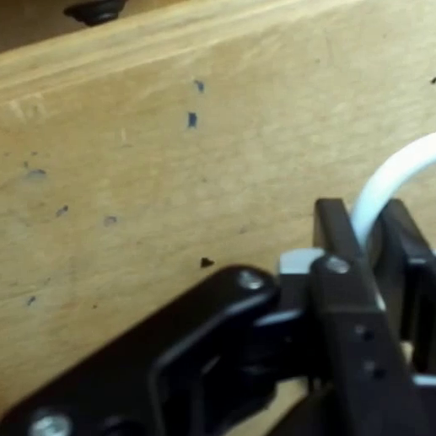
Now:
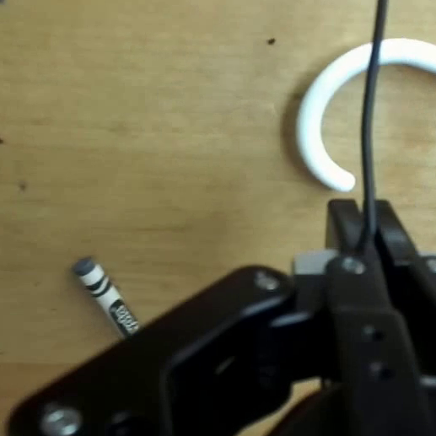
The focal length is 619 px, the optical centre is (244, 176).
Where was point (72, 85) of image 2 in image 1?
[270, 182]
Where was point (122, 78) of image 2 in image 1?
[313, 159]
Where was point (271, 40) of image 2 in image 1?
[434, 79]
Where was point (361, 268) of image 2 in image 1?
on the gripper
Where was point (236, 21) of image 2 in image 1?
[400, 73]
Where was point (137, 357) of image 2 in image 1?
on the gripper
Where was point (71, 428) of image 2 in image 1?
on the gripper
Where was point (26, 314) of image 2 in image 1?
out of view
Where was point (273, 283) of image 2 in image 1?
on the gripper
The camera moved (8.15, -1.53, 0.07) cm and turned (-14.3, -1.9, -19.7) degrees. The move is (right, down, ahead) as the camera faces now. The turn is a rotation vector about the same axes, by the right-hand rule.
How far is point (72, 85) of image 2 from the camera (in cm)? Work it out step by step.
Same point in image 1: (270, 182)
Lens distortion: small
With the camera's turn undone = (270, 182) rotated by (14.3, 1.9, 19.7) degrees = (315, 40)
Disparity in x = 315 − 72 = 243 px
Pixels from centre = 315 − 244 = 71 px
Depth = (focal length × move right − pixels from centre × move ahead) / disparity = (619 × 8.15 − 71 × 0.07) / 243 = (5044.85 − 4.97) / 243 = 5039.88 / 243 = 20.7 cm
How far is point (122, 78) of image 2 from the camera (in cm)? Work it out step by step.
Same point in image 1: (313, 159)
Lens distortion: small
With the camera's turn undone = (313, 159) rotated by (14.3, 1.9, 19.7) degrees = (365, 32)
Disparity in x = 365 − 122 = 243 px
Pixels from centre = 365 − 244 = 121 px
Depth = (focal length × move right − pixels from centre × move ahead) / disparity = (619 × 8.15 − 121 × 0.07) / 243 = (5044.85 − 8.47) / 243 = 5036.38 / 243 = 20.7 cm
